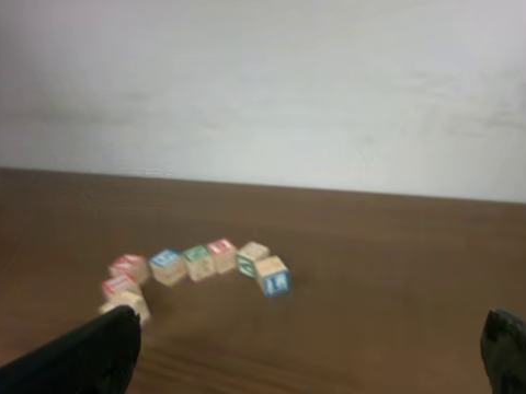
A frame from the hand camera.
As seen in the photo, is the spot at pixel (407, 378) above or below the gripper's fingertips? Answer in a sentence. In the photo, the spot at pixel (407, 378) is below the gripper's fingertips.
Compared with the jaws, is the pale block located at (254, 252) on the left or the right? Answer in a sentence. The side of the gripper that the pale block located at (254, 252) is on is the left.
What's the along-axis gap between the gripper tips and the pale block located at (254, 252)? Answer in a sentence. Along where the gripper points, the separation between its tips and the pale block located at (254, 252) is 0.312 m.
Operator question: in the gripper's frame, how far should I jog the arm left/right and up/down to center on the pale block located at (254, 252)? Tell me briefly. The gripper should go 0.072 m left and 0.184 m down.
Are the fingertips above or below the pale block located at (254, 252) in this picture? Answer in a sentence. In the picture, the fingertips are below the pale block located at (254, 252).
